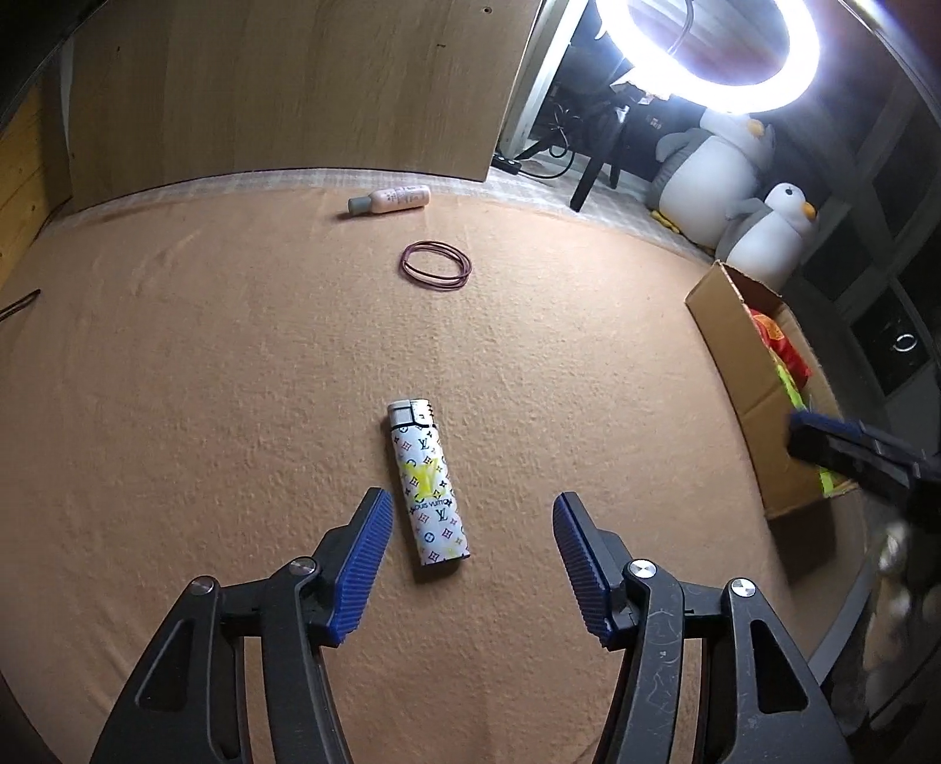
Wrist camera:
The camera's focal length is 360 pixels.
**If a robot cleared objects in order of distance from the camera, nearest first, would the patterned lighter be cleared before the small pink bottle at pixel (391, 200)?**
Yes

**A robot must accept the correct claim about distance to the camera. Which does it accept: the patterned lighter is nearer or the small pink bottle at pixel (391, 200) is nearer?**
The patterned lighter is nearer

